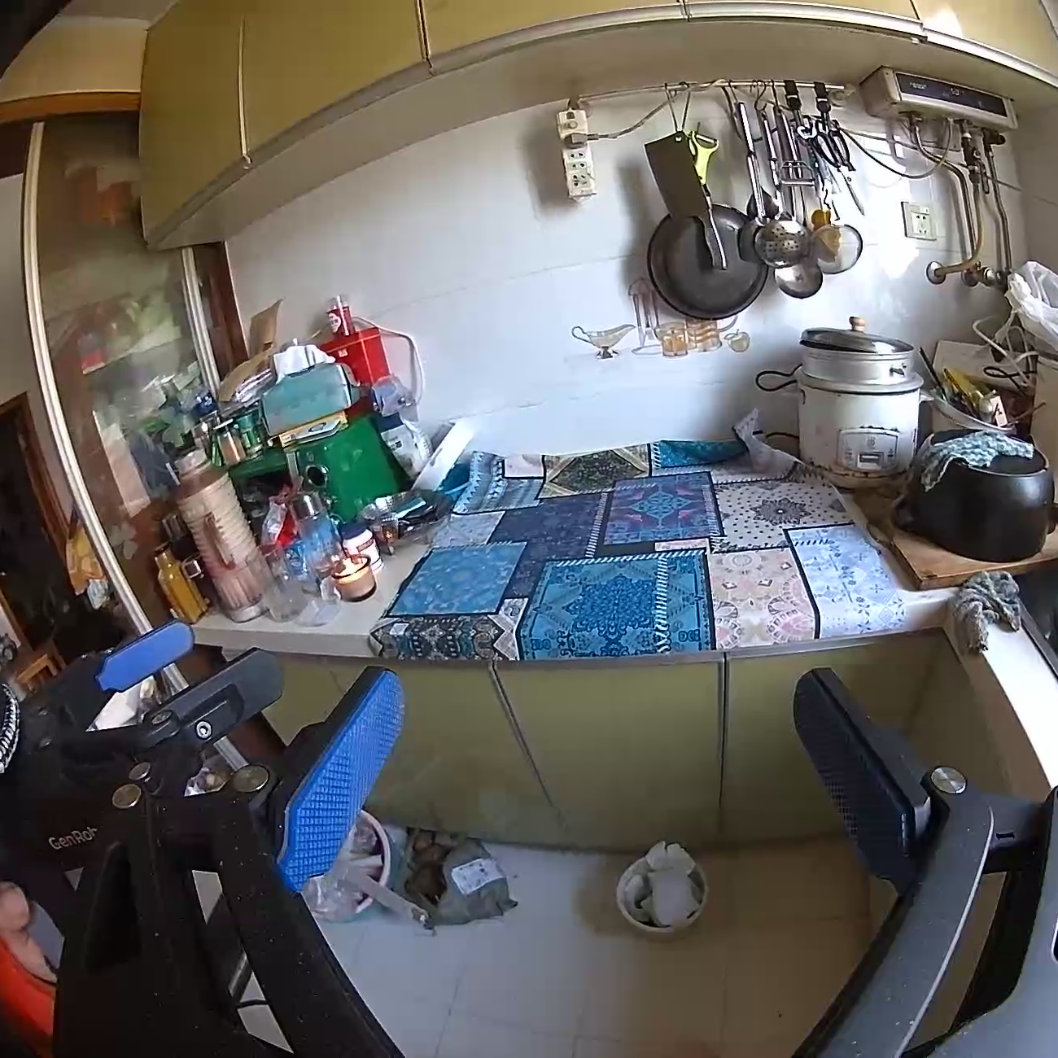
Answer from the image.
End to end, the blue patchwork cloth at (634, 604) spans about 0.247 m.
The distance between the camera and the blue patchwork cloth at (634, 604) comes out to 0.645 m.
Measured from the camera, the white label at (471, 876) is 0.913 m away.
